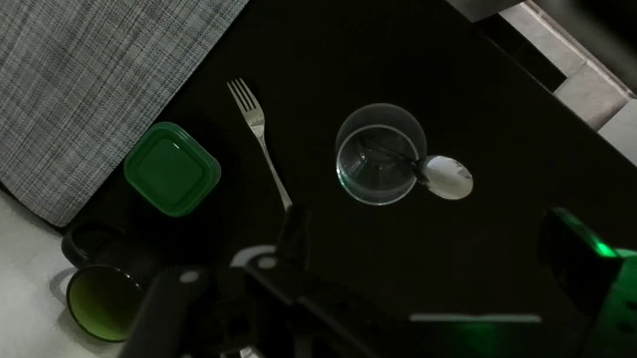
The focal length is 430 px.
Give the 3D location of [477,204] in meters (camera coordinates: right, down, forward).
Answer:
(0.175, 0.028, 0.465)

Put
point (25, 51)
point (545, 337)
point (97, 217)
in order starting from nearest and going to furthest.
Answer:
point (545, 337) < point (25, 51) < point (97, 217)

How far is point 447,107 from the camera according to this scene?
1.456ft

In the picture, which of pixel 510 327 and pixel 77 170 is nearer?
pixel 510 327

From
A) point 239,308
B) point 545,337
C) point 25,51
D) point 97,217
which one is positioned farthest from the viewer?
point 97,217

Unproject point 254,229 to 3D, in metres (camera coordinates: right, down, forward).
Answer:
(-0.076, 0.061, 0.521)

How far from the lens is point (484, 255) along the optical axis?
479mm

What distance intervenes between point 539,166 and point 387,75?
0.188 metres

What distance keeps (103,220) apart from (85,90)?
161mm

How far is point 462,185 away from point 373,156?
0.439 feet

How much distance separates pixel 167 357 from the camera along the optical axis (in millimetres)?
83

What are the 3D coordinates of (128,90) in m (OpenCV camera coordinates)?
(-0.210, -0.099, 0.491)

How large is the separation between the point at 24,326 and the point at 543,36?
1218mm

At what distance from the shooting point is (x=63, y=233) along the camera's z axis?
571 mm

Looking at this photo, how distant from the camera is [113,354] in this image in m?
0.488

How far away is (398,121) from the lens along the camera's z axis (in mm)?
421

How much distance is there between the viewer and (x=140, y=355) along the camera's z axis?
3.31 inches

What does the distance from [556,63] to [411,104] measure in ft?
2.906

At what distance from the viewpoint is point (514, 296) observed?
19.17 inches

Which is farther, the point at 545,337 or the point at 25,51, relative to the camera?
the point at 25,51

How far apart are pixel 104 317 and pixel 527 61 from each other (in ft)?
3.344

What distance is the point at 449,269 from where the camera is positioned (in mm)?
491

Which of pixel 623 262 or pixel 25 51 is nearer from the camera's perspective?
pixel 623 262
